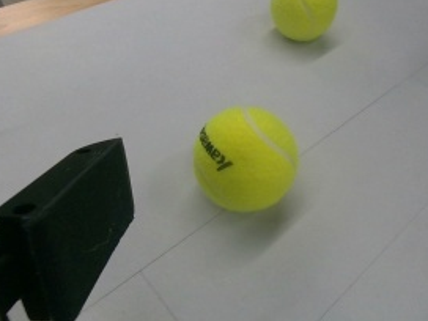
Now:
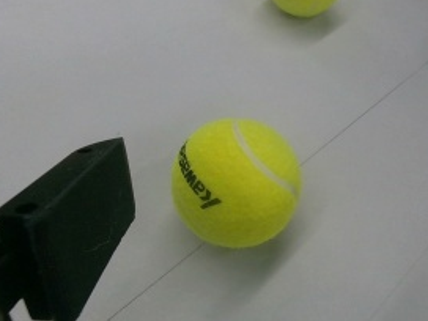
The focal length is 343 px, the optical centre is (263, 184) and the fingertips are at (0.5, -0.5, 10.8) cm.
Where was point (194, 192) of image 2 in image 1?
[211, 158]
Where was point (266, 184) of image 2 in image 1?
[268, 151]
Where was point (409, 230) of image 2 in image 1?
[397, 207]
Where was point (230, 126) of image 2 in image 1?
[240, 109]
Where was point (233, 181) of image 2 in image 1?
[243, 147]
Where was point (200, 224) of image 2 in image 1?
[216, 186]
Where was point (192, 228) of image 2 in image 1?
[210, 194]
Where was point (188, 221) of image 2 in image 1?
[206, 186]
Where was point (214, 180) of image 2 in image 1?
[227, 147]
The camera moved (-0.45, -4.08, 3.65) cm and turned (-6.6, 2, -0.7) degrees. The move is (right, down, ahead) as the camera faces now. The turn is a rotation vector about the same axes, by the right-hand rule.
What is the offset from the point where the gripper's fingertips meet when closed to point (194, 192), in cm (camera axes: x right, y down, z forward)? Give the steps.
Match in image 1: (211, 158)
Lens distortion: small
Corrected for the turn = (211, 158) rotated by (6.6, -2, 0.7) degrees = (198, 117)
Shift in y = 117 - 192 = -75 px
Pixels from centre = 117 - 184 = -67 px
Depth = (focal length * move down - pixels from centre * move ahead) / shift = (343 * (-4.08) - (-67) * 3.65) / (-75) = (-1399.44 - (-244.55)) / (-75) = -1154.89 / (-75) = 15.4 cm
Right of the camera = (x - centre x) * depth / focal length = (194 - 263) * 15.4 / 343 = -3.1 cm
Down from the camera = (y - centre y) * depth / focal length = (192 - 184) * 15.4 / 343 = 0.4 cm
Offset = (right, down, depth) - fingertips = (-3.1, 0.4, 15.4) - (0.5, -0.5, 10.8) = (-3.6, 0.9, 4.6) cm
Between the fingers? no
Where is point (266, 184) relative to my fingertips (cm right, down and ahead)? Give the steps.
Match in image 1: (268, 151)
Lens distortion: small
Corrected for the turn = (268, 151) rotated by (6.6, -2, 0.7) degrees = (257, 110)
Shift in y = 110 - 184 = -74 px
Pixels from centre = 110 - 184 = -74 px
Depth = (focal length * move down - pixels from centre * move ahead) / shift = (343 * (-4.08) - (-74) * 3.65) / (-74) = (-1399.44 - (-270.1)) / (-74) = -1129.34 / (-74) = 15.3 cm
Right of the camera = (x - centre x) * depth / focal length = (266 - 263) * 15.3 / 343 = 0.1 cm
Down from the camera = (y - centre y) * depth / focal length = (184 - 184) * 15.3 / 343 = 0.0 cm
Offset = (right, down, depth) - fingertips = (0.1, 0.0, 15.3) - (0.5, -0.5, 10.8) = (-0.4, 0.5, 4.5) cm
Between the fingers? no
